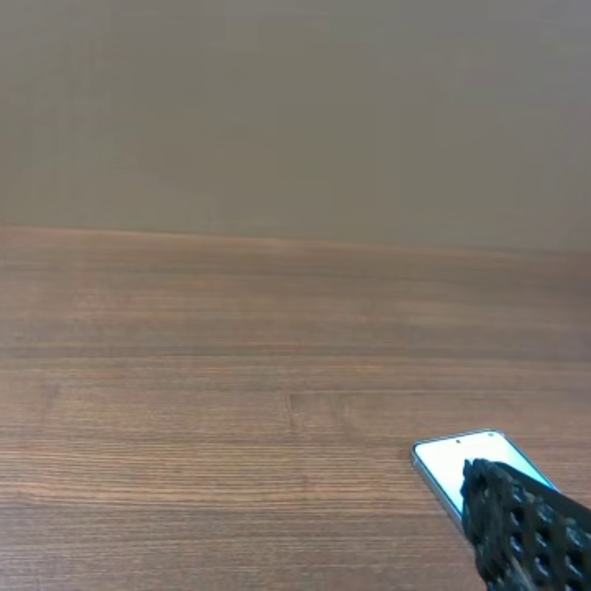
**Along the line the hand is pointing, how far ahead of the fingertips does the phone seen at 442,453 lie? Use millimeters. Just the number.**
185

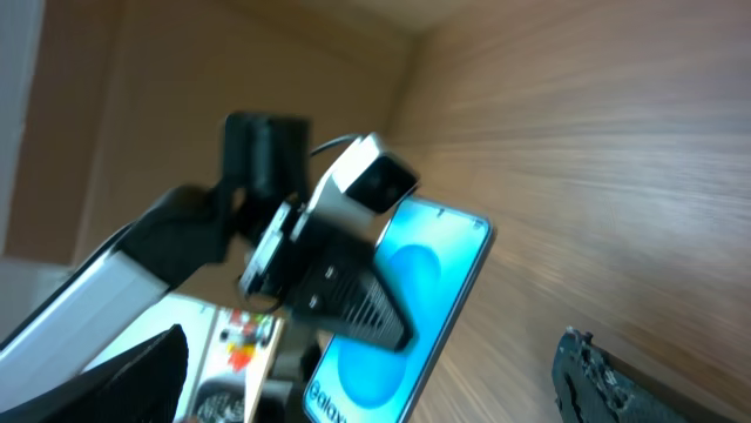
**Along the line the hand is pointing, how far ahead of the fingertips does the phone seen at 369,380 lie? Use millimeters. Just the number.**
75

